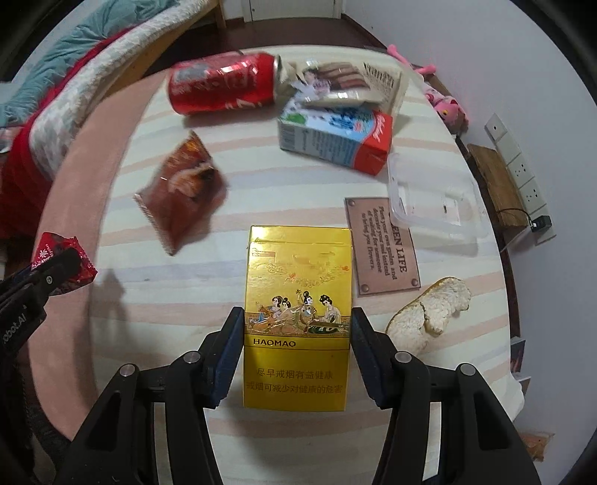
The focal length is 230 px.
how far away is the spot at (369, 109) from the camera in this shot
Measure in millimeters. Roughly is fine. Return JSON. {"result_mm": 171}
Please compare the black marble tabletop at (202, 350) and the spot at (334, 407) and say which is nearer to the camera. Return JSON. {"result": null}
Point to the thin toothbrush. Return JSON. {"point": null}
At which pixel can you see a striped cloth, and how far away, in millimeters? Return JSON. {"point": [298, 186], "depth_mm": 181}
